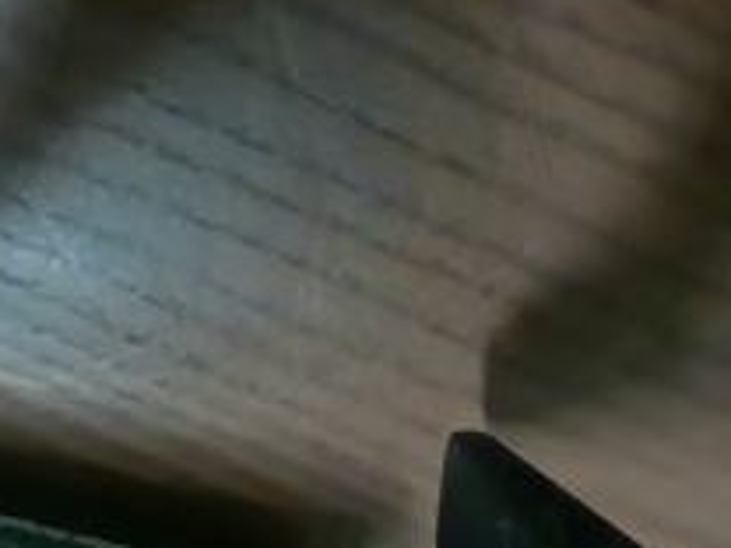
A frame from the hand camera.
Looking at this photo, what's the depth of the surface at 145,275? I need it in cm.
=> 9.8
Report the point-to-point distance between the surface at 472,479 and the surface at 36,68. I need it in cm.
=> 4.5
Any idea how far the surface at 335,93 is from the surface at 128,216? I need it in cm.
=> 2.1
